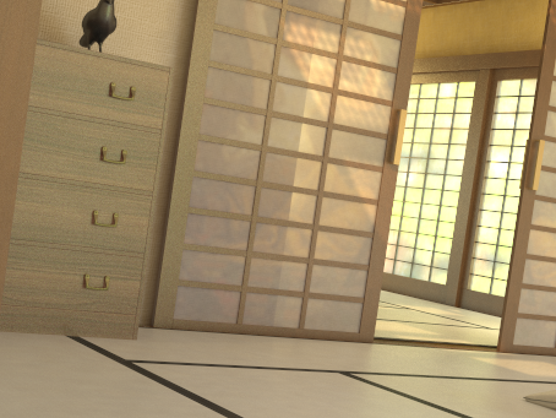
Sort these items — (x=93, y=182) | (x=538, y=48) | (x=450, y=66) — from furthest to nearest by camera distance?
(x=450, y=66)
(x=538, y=48)
(x=93, y=182)

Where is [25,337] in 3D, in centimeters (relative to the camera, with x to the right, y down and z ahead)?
(-101, 51, 438)

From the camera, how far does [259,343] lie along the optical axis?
17.1 feet

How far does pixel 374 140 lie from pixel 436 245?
4.74m

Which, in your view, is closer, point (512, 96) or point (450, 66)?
point (512, 96)

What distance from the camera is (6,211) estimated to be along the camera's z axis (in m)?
2.08

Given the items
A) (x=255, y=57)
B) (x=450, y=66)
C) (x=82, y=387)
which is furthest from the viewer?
(x=450, y=66)

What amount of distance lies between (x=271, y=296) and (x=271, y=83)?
1.09 m

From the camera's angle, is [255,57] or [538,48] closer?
[255,57]

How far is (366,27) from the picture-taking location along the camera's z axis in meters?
5.80

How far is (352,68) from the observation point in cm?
578

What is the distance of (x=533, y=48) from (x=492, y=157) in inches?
41.0

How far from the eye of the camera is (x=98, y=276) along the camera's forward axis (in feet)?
15.2

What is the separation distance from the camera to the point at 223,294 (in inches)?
216

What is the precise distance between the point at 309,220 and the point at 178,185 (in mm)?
778

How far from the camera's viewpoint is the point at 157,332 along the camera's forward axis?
5.10 m

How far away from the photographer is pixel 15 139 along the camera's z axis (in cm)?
208

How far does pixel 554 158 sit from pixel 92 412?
418 cm

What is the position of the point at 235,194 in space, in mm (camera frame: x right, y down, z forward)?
(-211, -72, 5487)

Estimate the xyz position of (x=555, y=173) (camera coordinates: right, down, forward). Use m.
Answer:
(1.69, -0.22, 6.56)

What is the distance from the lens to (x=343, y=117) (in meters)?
5.77

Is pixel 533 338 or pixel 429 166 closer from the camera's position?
pixel 533 338

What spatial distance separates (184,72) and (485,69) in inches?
207
